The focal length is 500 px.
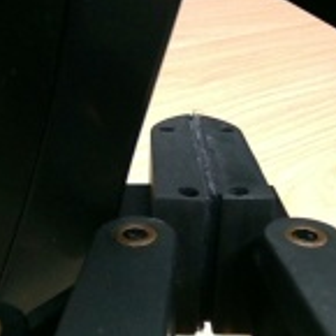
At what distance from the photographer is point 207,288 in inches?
3.59

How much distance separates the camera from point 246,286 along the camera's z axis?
8.8 cm

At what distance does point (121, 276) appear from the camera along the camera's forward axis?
0.068 meters

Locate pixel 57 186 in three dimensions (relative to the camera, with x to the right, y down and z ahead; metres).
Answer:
(-0.018, 0.003, 0.081)

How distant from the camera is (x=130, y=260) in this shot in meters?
0.071

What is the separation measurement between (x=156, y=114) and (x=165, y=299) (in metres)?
0.366

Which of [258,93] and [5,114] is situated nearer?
[5,114]

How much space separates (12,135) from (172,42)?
0.470 metres

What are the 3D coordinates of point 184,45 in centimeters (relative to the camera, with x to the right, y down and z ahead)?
(1.7, -12.9, 52.7)

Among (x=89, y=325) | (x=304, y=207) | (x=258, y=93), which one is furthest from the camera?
(x=258, y=93)

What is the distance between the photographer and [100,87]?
0.074 metres

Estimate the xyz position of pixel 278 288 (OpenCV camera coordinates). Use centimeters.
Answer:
(1.5, 1.7, 7.1)

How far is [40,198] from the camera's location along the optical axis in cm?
8.1

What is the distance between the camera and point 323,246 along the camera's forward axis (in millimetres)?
74

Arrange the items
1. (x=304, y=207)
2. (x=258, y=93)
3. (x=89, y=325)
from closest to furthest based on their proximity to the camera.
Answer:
(x=89, y=325) → (x=304, y=207) → (x=258, y=93)

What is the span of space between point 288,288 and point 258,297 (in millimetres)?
17

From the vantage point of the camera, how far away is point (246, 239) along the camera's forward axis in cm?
8.6

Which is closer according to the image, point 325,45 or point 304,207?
point 304,207

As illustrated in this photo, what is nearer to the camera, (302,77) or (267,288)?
(267,288)

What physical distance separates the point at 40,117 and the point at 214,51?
1.535 feet

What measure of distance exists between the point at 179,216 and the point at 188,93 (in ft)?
1.233

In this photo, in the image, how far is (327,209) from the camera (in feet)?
1.182
